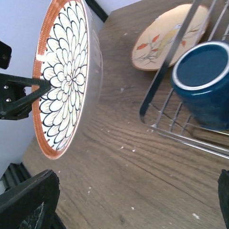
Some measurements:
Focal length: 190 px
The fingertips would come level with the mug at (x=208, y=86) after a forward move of twelve centimetres.
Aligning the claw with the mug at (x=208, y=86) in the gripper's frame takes seven centimetres right and two centimetres up.
